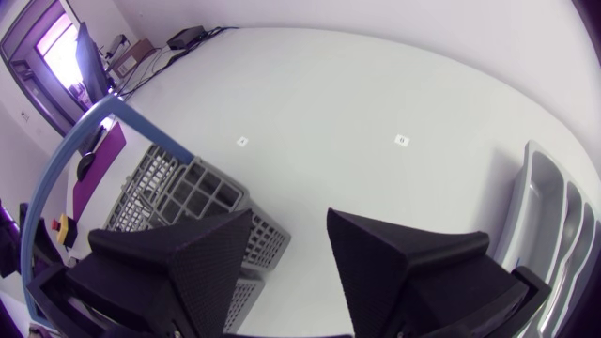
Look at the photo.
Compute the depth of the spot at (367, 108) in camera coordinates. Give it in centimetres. Its depth is about 29.8 centimetres.
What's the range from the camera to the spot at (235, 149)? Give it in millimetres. That's 324 millimetres.
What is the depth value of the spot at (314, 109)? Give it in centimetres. Depth: 32.5 centimetres.
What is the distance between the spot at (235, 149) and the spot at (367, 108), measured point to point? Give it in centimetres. Best guess: 21.1 centimetres.
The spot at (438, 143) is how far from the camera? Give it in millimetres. It's 233 millimetres away.
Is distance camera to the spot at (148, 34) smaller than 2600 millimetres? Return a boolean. true
